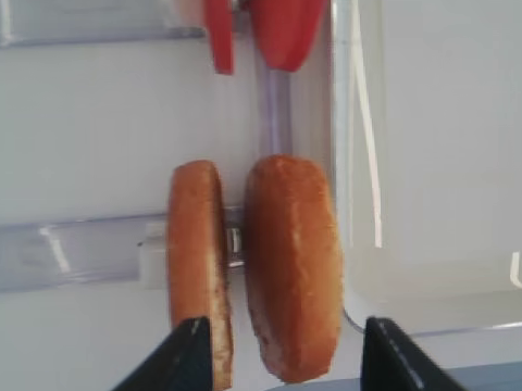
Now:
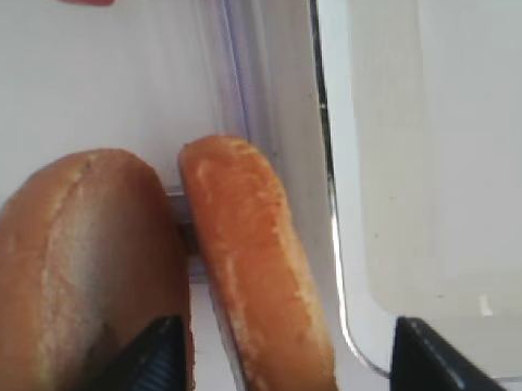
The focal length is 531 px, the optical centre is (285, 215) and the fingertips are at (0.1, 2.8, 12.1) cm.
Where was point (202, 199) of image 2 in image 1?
[280, 177]
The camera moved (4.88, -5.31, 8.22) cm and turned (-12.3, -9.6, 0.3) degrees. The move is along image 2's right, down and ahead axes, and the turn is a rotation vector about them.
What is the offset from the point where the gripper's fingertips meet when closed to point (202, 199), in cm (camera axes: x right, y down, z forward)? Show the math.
In image 1: (280, 177)
Lens distortion: small
Without the rotation = (280, 177) rotated by (12.3, 9.6, -0.3) degrees = (371, 57)
Parallax in x = 371 - 202 = 169 px
Pixels from centre = 371 - 285 = 86 px
Depth = (focal length * move right - pixels from centre * move ahead) / parallax = (531 * 4.88 - 86 * 8.22) / 169 = (2591.28 - 706.92) / 169 = 1884.36 / 169 = 11.2 cm
Right of the camera = (x - centre x) * depth / focal length = (202 - 285) * 11.2 / 531 = -1.8 cm
Down from the camera = (y - centre y) * depth / focal length = (199 - 215) * 11.2 / 531 = -0.3 cm
Offset = (right, down, depth) - fingertips = (-1.8, -0.3, 11.2) - (0.1, 2.8, 12.1) = (-1.9, -3.1, -0.9) cm
If I closed now, would that point be between the fingertips? no
